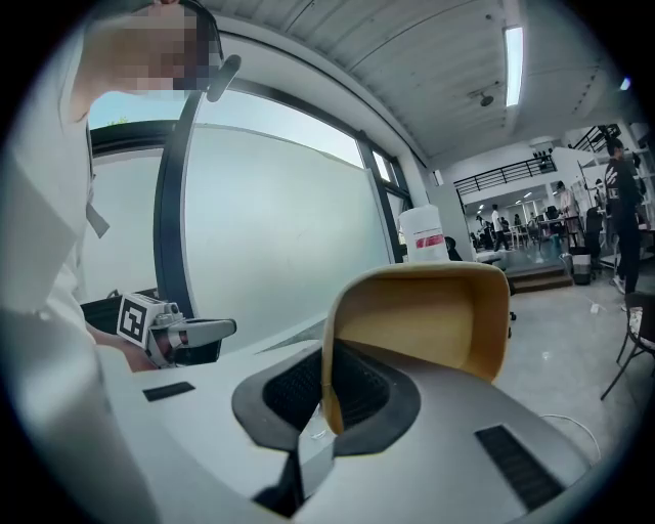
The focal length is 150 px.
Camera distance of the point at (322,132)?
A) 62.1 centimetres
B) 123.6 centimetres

B) 123.6 centimetres

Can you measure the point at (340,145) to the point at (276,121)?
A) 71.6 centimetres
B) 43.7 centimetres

A) 71.6 centimetres

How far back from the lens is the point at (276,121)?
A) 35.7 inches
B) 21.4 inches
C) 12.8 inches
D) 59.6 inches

A) 35.7 inches

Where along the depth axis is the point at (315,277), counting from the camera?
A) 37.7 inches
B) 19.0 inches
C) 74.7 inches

A) 37.7 inches

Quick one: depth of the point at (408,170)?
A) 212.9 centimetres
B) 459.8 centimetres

A) 212.9 centimetres

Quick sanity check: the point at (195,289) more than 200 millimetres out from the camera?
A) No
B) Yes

B) Yes

